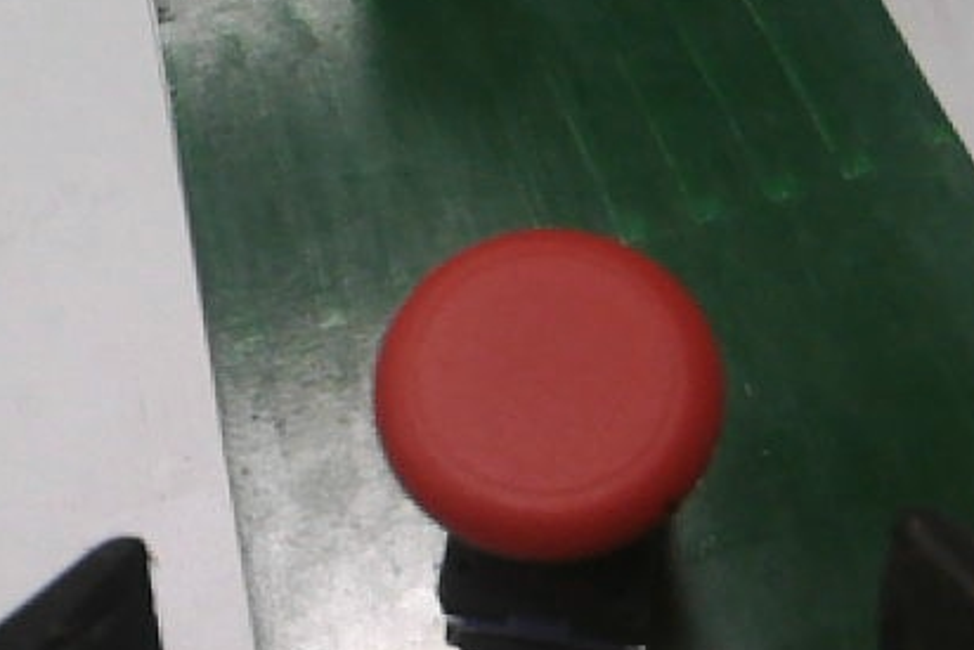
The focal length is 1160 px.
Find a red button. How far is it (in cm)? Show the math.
Pixel: (547, 369)
Edges: (377, 394), (722, 394)
Size in pixels = 722 - 377 = 345 px
True size ~ 3.9 cm
Depth = focal length * true size / size in pixels = 1160 * 3.9 / 345 = 13.1 cm
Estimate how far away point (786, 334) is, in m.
0.21
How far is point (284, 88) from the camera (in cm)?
23.9
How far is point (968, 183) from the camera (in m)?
0.22
